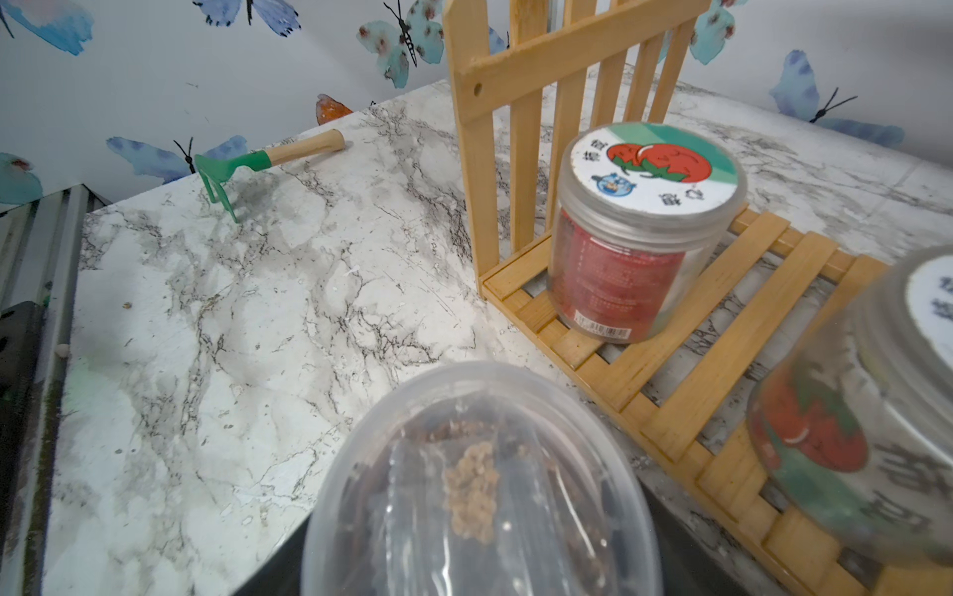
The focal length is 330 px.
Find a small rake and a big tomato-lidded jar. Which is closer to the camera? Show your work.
Small rake: at (216, 170), depth ≈ 32.3 cm
Big tomato-lidded jar: at (653, 187), depth ≈ 14.9 cm
Comparison: 14.9 < 32.3
Answer: big tomato-lidded jar
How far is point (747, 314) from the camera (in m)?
0.210
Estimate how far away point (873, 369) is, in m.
0.108
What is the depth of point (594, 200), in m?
0.147
